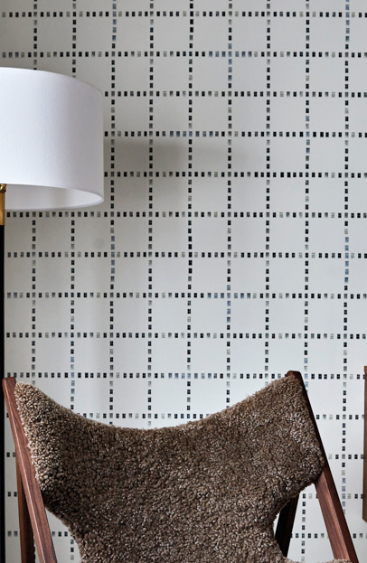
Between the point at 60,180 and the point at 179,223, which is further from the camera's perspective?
the point at 179,223

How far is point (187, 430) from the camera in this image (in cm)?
197

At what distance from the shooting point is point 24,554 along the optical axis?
1975 millimetres

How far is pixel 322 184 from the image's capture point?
8.58 ft

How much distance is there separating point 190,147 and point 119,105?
0.79ft

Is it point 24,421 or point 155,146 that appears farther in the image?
point 155,146

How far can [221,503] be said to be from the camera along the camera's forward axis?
1884 millimetres

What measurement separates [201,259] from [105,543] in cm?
104

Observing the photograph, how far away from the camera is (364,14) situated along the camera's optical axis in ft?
8.72

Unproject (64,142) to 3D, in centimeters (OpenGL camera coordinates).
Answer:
(-26, 30, -194)

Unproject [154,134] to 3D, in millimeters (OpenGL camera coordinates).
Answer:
(-86, 426, -2611)

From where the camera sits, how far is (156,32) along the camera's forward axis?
2.63m

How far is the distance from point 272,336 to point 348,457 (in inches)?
16.7

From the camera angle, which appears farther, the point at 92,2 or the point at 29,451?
the point at 92,2

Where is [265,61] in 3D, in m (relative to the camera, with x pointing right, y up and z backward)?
(0.24, 0.64, -2.63)

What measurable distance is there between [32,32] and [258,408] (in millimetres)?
1347

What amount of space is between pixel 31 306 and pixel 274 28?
1081mm

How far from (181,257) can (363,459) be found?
0.80 metres

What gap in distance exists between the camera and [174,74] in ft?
8.60

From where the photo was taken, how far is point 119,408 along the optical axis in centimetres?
256

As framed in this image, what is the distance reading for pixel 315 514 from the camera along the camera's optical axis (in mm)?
2539
